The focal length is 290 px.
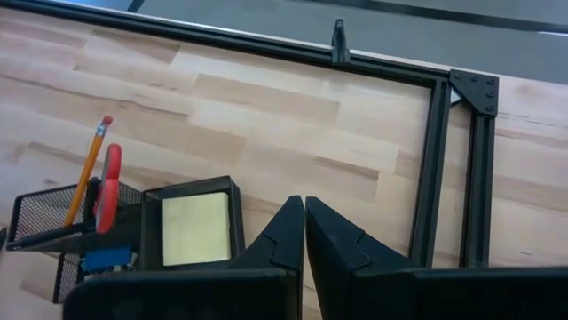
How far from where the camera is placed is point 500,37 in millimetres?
1582

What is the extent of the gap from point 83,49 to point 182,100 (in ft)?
0.737

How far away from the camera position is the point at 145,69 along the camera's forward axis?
467 mm

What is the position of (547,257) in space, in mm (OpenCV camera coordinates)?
(293, 108, 317)

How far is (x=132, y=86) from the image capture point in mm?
456

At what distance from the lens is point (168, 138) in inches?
16.37

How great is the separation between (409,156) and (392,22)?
5.267 ft

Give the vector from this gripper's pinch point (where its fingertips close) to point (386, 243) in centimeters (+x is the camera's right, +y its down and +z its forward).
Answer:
(11.2, 8.0, 22.9)

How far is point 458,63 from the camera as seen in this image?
153.9 cm

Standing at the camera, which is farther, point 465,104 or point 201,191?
point 465,104

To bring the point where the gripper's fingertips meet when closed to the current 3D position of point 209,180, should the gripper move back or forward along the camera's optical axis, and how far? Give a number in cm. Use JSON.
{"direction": "forward", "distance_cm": 24.7}

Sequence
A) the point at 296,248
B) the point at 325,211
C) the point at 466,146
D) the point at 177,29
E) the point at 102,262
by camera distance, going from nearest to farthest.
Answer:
the point at 296,248 → the point at 325,211 → the point at 102,262 → the point at 466,146 → the point at 177,29

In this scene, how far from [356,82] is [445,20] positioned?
165.1cm

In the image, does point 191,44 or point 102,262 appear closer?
point 102,262

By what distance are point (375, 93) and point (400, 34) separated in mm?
1480

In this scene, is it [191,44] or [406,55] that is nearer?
[191,44]

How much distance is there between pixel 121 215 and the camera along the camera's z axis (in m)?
0.349

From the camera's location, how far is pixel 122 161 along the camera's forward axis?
407 millimetres

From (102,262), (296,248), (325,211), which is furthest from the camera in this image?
(102,262)

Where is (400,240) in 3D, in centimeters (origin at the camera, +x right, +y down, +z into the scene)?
(13.9, 9.5, 33.8)

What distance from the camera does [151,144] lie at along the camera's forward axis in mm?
414

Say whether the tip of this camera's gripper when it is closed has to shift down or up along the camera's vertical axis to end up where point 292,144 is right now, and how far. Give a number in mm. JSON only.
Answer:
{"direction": "up", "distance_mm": 39}

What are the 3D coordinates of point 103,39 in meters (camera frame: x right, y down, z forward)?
(-0.312, -0.208, 0.501)

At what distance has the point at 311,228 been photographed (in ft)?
0.299

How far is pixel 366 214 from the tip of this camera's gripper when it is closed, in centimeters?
26.5

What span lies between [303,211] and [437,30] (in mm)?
1927

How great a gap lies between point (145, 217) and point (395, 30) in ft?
5.759
